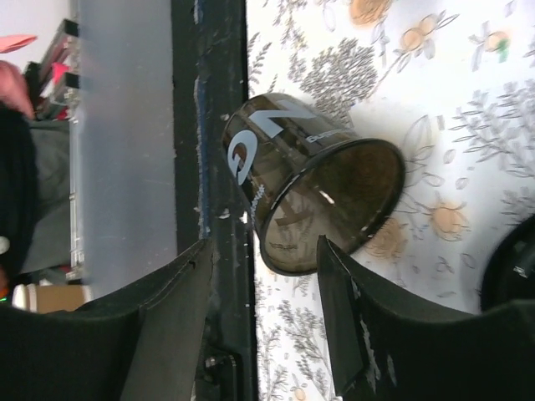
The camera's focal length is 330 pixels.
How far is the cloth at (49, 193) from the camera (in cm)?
82.2
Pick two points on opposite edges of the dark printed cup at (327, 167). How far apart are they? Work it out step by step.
Actual size ≈ 7.7 cm
Opposite edges: (245, 198), (392, 144)
Size in the image = √((392 - 245)² + (198 - 144)²) = 157 px
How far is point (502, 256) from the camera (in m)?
0.151
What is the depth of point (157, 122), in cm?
40.9
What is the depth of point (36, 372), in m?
0.040
